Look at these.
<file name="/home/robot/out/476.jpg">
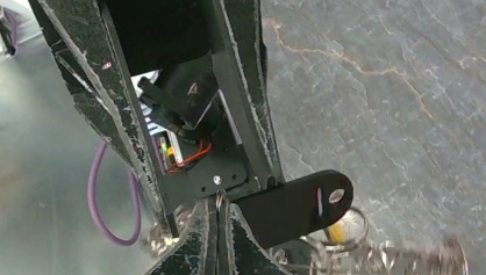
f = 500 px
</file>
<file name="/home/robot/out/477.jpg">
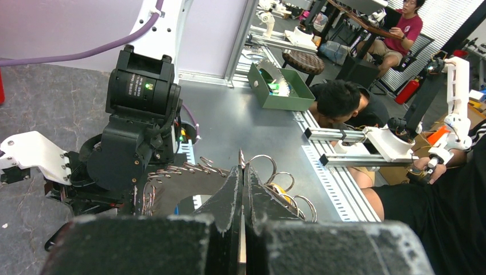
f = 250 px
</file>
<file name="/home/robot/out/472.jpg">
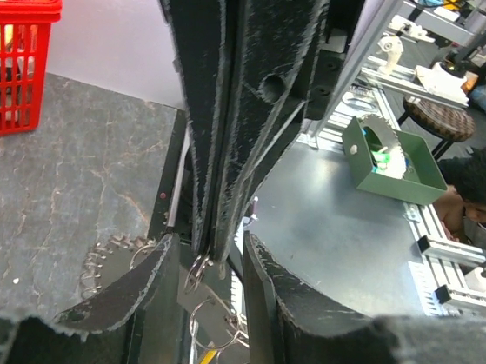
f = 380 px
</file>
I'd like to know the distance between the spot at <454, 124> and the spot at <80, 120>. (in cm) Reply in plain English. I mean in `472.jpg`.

151.8 centimeters

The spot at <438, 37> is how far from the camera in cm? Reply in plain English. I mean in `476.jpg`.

The camera is 61.8 centimeters from the spot at <438, 37>.

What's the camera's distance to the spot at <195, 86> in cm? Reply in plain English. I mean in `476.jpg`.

51.8 centimeters, roughly.

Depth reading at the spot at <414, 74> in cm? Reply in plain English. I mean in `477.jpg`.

Close to 365.4 centimeters.

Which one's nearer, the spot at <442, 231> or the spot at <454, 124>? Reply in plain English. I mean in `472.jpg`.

Closer: the spot at <442, 231>

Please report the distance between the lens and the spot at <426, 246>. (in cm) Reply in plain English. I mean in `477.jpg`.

Maybe 75.7 centimeters.

